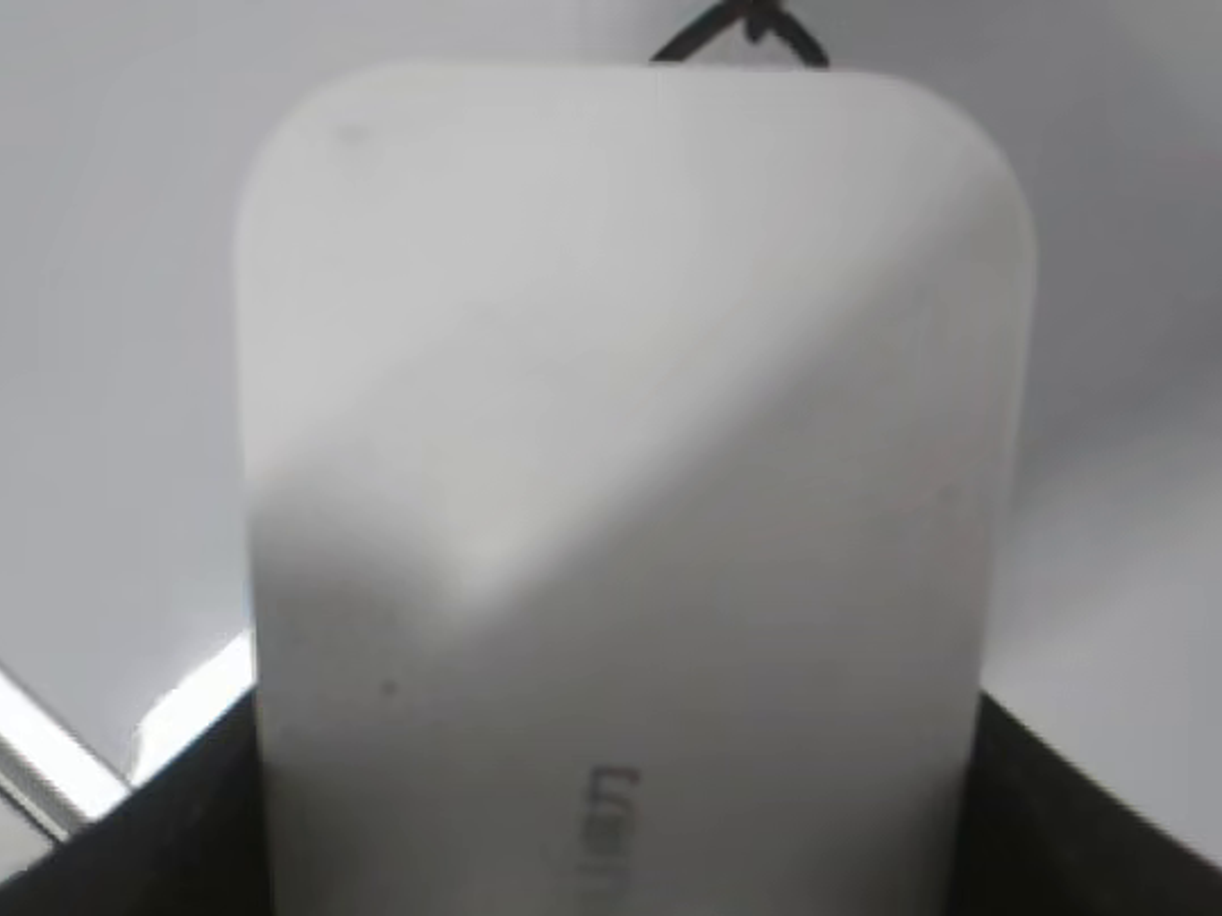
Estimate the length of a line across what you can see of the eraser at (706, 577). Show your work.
Real span ≈ 5.8 cm
Edges: (252, 577), (989, 577)
Span in pixels = 989 - 252 = 737 px
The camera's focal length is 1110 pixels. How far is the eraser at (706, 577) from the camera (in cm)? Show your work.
Depth = focal length * real span / span in pixels = 1110 * 5.8 / 737 = 8.7 cm
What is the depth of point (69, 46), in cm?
21.1
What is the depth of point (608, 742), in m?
0.090
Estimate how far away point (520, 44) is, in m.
0.202
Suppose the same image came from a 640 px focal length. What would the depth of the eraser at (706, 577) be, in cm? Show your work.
Depth = focal length * real span / span in pixels = 640 * 5.8 / 737 = 5.0 cm
